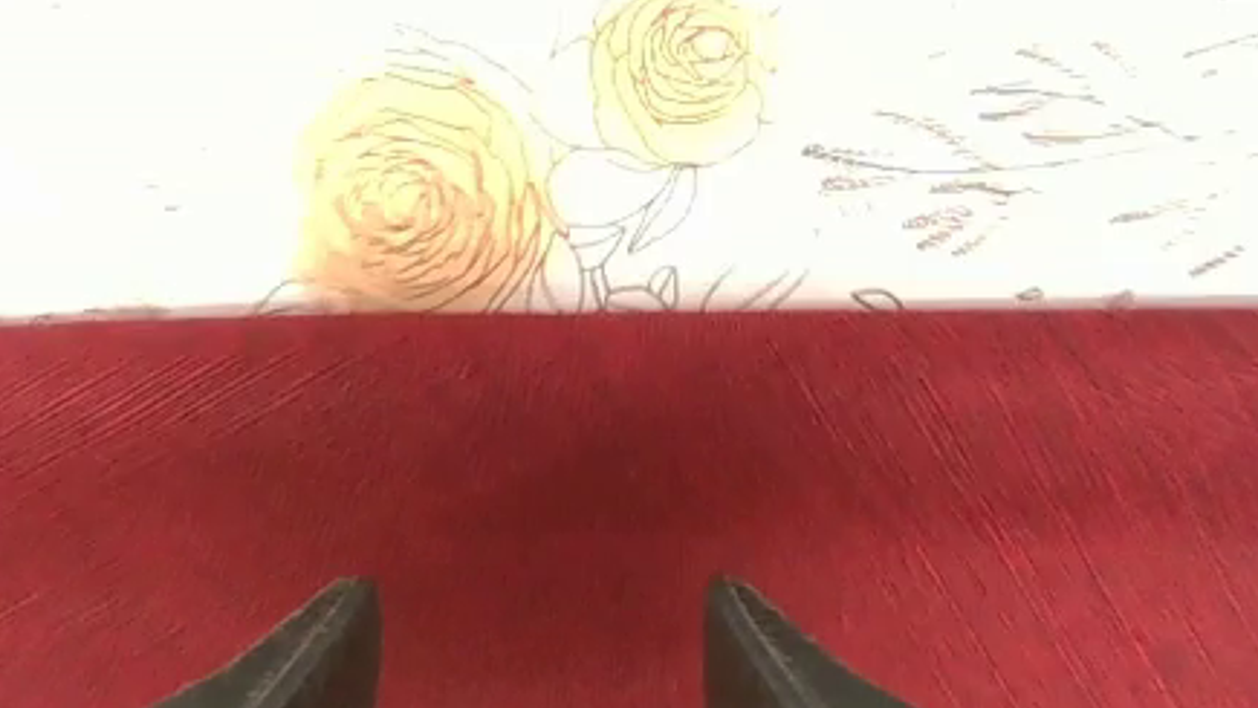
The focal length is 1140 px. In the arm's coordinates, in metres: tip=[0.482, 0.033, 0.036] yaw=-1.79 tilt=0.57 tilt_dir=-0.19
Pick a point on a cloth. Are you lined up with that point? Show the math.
Cloth: pixel (548, 478)
Going straight down, the gripper lands at: (541, 551)
Gap right in the image ≈ 0.001 m
Gap up in the image ≈ 0.011 m
Image right, in the arm's axes = (cos(yaw), sin(yaw)) = (cos(-1.79), sin(-1.79)) = (-0.217, -0.976)
Image up, in the arm's axes = (-sin(yaw), cos(yaw)) = (0.976, -0.217)
Move = gap right * image right + gap up * image up = 0.001 * (-0.217, -0.976) + 0.011 * (0.976, -0.217) = (0.011, -0.003) m
Target = tip + move = (0.482, 0.033) + (0.011, -0.003) = (0.493, 0.030) m
Length of the move = sqrt(0.011^2 + (-0.003)^2) = 0.011 m
Lined up (within 0.02 m)? 0.011 < 0.02, so yes
